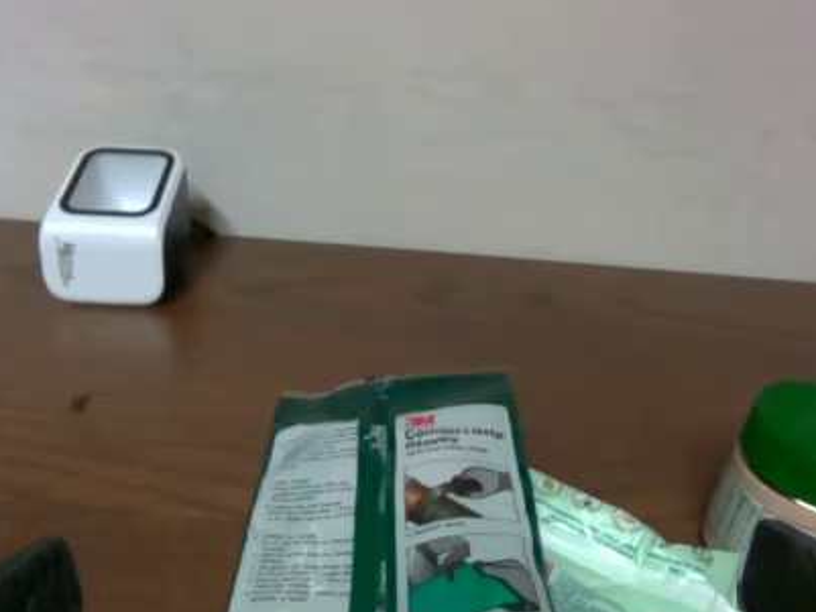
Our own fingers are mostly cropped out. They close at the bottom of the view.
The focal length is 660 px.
Q: Need to know: does aligning with the pale green packet require a leftward move of the jaws?
A: No
Q: in gripper frame, up/down to the pale green packet (centimeters)? Use a full sentence.
A: In the wrist camera image, the vertical offset of the pale green packet from the gripper's pointing line is 13.3 cm down.
Q: Distance, please: fingertips to the package. In centimeters, please. Use a full sentence.
A: The Euclidean distance from the gripper fingertips to the package is 19.5 cm.
Q: How far in the gripper's pointing direction does the pale green packet lie beyond the fingertips (centimeters)? Use a full sentence.
A: The forward distance from the fingertips along the gripper's pointing direction to the pale green packet is 13.0 cm.
